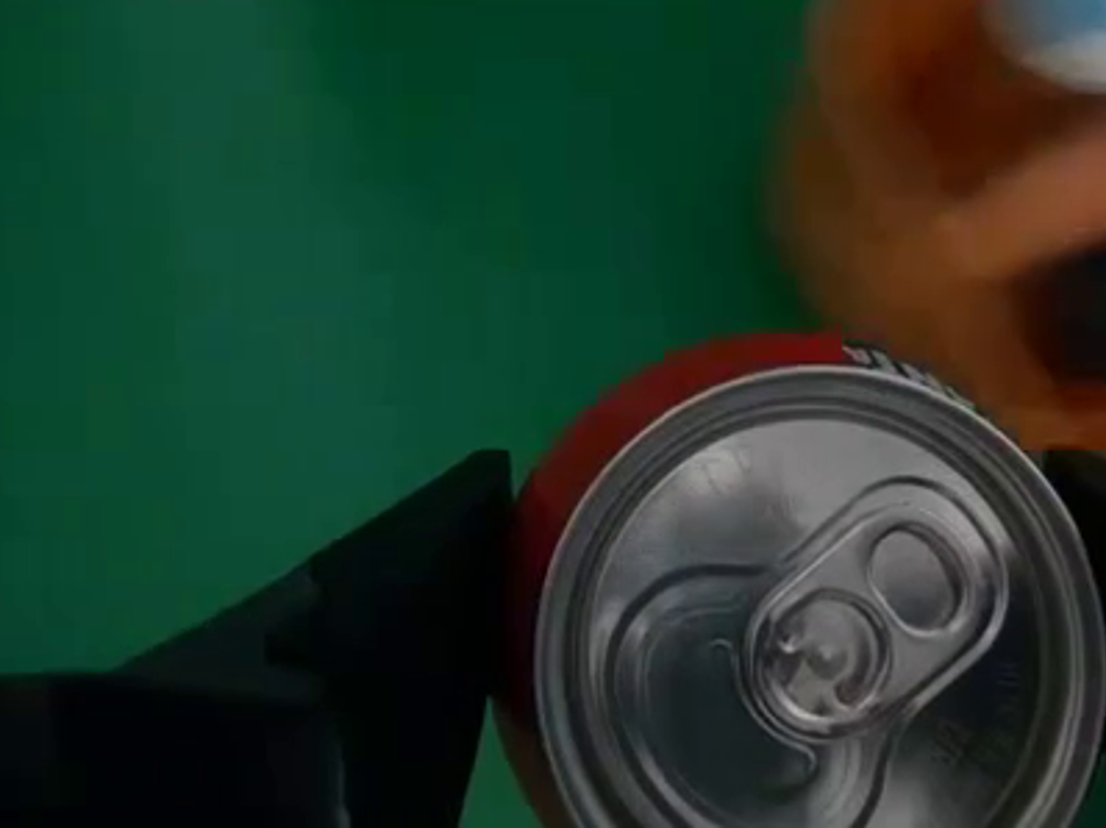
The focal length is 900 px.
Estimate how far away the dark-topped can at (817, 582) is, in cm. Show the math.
True size ~ 5.5 cm
Endpoints: (518, 582), (1090, 582)
Size in pixels = 1090 - 518 = 572 px
Depth = focal length * true size / size in pixels = 900 * 5.5 / 572 = 8.7 cm
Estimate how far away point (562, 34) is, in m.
0.332
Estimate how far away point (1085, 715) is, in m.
0.084
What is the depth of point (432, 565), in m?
0.075
